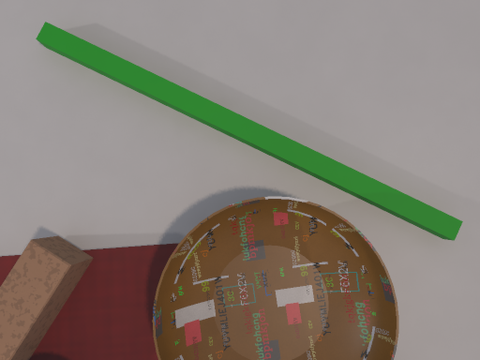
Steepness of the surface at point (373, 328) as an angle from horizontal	54°
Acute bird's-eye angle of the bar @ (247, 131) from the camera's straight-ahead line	62°
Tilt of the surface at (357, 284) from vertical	47°
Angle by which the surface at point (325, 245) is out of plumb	53°
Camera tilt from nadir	5°
